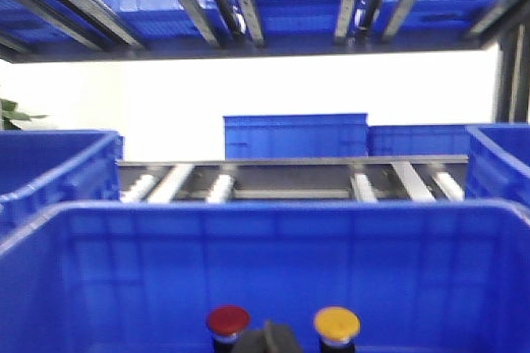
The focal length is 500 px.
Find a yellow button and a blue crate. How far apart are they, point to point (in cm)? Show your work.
Yellow button: pixel (336, 324), depth: about 42.8 cm
Blue crate: pixel (271, 135), depth: about 152.7 cm
Gap across the image: about 36.5 cm
Depth gap = 152.7 - 42.8 = 109.9 cm
Distance = sqrt(gap across the image^2 + depth gap^2) = sqrt(36.5^2 + 109.9^2) = 115.8 cm
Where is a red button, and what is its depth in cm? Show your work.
Pixel: (230, 318)
Edges: (210, 329), (245, 311)
Span in pixels = sqrt((245 - 210)^2 + (329 - 311)^2) = 39 px
Physical span: about 3.7 cm
Depth = focal length * physical span / span in pixels = 500 * 3.7 / 39 = 47.4 cm
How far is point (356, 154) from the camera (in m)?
1.518
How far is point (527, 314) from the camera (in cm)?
40.0
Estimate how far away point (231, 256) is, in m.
0.478
